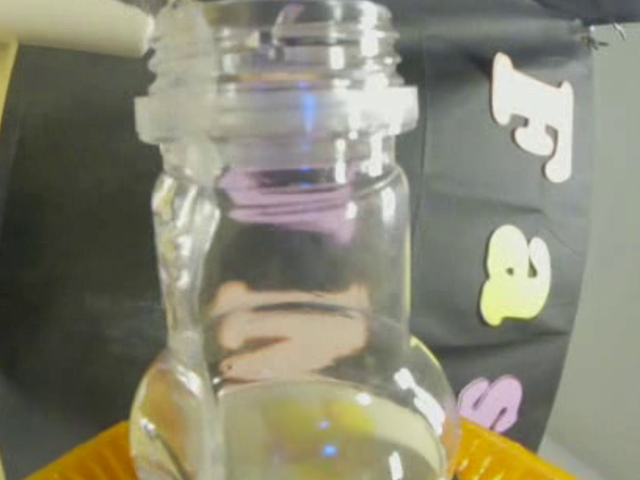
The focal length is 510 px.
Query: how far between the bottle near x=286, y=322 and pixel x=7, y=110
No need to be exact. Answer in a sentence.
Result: The real-world distance between the bottle near x=286, y=322 and pixel x=7, y=110 is approximately 75 centimeters.
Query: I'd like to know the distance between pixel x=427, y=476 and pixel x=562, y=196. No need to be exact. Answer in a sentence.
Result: The straight-line distance between pixel x=427, y=476 and pixel x=562, y=196 is 137 centimeters.
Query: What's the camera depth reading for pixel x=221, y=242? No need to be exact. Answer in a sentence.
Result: The camera is separated from pixel x=221, y=242 by 8 centimeters.
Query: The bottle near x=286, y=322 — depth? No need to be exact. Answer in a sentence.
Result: By my estimate, the bottle near x=286, y=322 is 8 centimeters from the camera.
